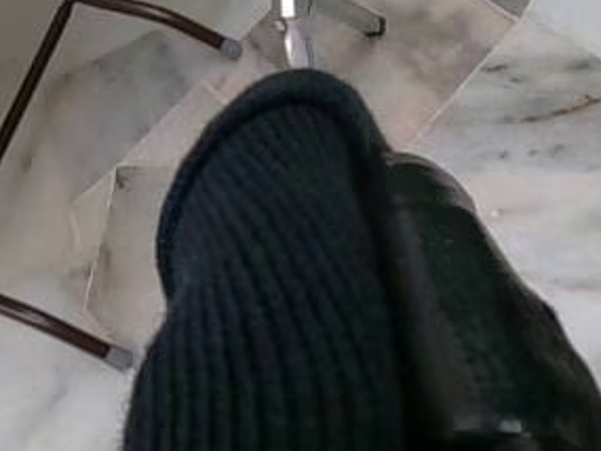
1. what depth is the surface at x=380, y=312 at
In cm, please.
Approx. 6 cm
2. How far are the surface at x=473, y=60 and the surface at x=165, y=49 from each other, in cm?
Approx. 41 cm
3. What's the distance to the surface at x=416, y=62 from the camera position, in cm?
Approx. 103 cm
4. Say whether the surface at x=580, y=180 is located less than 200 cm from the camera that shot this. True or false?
True
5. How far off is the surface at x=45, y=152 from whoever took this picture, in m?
Approx. 1.10 m
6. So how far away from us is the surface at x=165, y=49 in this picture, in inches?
Approx. 45 in
